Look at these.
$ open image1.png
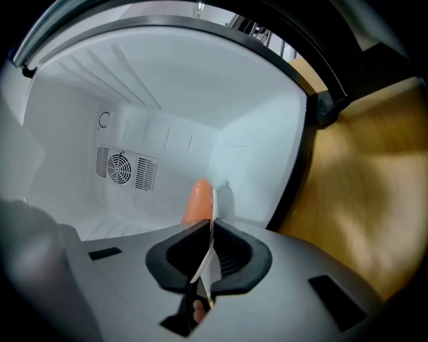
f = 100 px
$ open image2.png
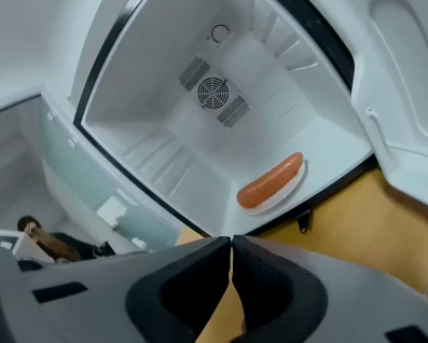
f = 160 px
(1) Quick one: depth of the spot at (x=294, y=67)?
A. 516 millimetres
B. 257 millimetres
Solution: B
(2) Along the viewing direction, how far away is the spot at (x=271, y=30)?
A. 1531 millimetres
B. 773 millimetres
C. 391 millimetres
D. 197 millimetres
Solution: D
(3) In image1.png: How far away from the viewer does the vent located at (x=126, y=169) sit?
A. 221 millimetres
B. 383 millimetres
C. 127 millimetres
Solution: A
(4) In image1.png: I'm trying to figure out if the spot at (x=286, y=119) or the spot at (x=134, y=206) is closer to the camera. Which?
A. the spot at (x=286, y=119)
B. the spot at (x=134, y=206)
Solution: A
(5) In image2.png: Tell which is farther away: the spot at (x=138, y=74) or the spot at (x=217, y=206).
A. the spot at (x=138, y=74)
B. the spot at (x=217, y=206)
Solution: B
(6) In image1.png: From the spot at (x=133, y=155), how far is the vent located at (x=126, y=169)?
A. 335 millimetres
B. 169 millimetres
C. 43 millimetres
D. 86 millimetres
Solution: C
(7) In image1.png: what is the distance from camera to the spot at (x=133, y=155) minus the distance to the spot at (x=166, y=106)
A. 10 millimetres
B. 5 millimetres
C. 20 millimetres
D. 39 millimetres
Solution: D
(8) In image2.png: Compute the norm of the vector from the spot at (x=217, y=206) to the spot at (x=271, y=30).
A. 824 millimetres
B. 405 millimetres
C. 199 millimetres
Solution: B
